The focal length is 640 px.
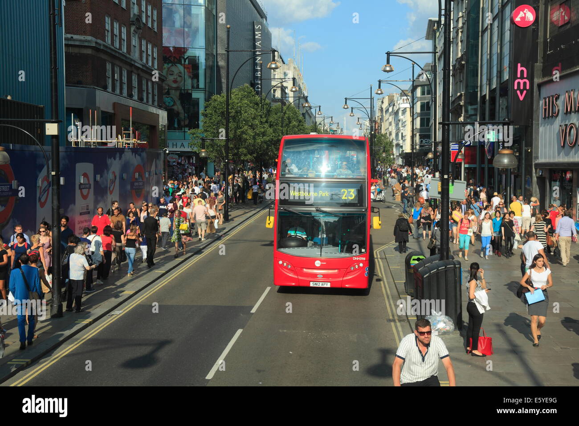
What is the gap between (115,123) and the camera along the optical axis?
138ft

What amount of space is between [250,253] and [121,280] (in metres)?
6.93

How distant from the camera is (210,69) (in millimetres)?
71688

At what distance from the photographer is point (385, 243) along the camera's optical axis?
93.3 ft

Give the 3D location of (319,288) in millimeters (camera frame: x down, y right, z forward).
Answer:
(2193, 873, 18469)

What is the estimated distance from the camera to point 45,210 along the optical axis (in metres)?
19.8

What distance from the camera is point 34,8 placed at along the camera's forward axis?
99.5 ft

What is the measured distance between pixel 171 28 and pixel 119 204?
46386 mm

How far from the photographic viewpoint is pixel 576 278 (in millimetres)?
19406

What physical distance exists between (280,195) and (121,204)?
1303 cm

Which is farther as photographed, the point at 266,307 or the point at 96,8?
the point at 96,8

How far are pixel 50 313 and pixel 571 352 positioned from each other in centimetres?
1095

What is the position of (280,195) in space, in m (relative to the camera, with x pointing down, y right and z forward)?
(-0.45, -0.23, 16.80)

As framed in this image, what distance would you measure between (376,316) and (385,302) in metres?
1.64

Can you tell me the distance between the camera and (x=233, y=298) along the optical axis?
16672 millimetres

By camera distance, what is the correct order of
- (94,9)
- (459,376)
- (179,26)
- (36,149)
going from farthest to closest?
(179,26), (94,9), (36,149), (459,376)

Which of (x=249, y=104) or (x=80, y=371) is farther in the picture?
(x=249, y=104)

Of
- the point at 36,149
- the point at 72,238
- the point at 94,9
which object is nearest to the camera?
the point at 72,238

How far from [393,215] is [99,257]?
26847 millimetres

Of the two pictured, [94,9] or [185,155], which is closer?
[94,9]

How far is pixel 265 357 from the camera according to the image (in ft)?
37.2

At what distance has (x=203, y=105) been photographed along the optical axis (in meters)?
69.4

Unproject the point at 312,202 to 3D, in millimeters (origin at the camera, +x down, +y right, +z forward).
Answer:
(-287, 615, 16719)
